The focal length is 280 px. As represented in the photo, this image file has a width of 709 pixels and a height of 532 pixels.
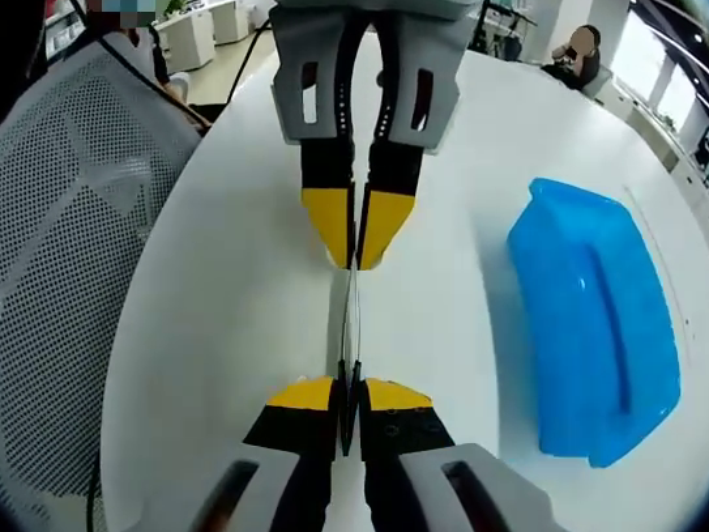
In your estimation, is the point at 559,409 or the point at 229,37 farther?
the point at 229,37

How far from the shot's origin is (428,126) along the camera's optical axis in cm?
10.0

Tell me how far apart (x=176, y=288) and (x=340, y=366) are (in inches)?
4.34

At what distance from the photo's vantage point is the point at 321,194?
117 mm

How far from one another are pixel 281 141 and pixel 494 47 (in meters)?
2.366

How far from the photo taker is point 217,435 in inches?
4.22

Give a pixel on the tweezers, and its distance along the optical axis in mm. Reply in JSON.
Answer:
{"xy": [350, 315], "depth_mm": 146}

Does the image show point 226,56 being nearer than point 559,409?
No

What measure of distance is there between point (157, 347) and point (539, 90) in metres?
0.706

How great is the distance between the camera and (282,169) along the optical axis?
202 mm

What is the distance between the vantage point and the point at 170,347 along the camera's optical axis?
127 millimetres

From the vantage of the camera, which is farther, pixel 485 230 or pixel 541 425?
pixel 485 230

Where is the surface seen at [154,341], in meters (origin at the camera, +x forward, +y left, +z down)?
(0.127, 0.117, 0.046)

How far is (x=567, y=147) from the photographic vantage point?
27.5cm

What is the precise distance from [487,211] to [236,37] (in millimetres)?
4223

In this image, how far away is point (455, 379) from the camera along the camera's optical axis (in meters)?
0.131

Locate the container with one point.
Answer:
(597, 315)

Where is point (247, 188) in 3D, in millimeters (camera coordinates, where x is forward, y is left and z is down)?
(190, 80, -57)

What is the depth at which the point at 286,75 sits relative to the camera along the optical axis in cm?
9.0
